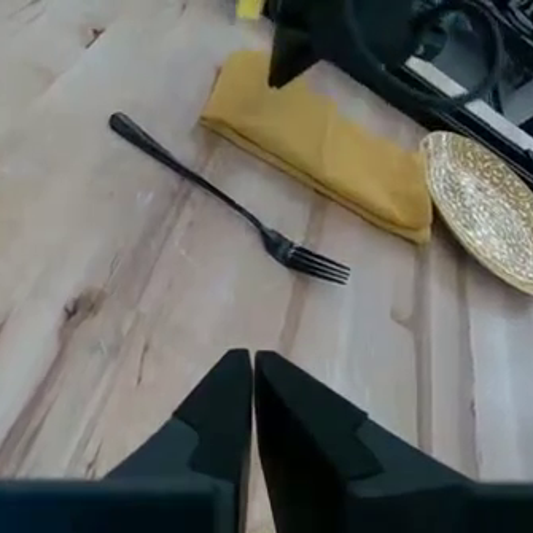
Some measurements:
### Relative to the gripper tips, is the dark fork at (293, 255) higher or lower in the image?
In the image, the dark fork at (293, 255) appears higher than the gripper tips.

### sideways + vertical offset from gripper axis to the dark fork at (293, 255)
Aligning the claw with the dark fork at (293, 255) in the gripper's frame takes 5.6 cm right and 5.7 cm down.

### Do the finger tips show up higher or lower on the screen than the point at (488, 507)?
In the picture, the finger tips appear higher than the point at (488, 507).

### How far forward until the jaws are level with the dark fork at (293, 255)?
Along the tool axis, the dark fork sits beyond the tool tip by 26.9 cm.

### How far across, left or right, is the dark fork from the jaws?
The TCP must translate sideways to align with the dark fork, by 5.6 cm right.

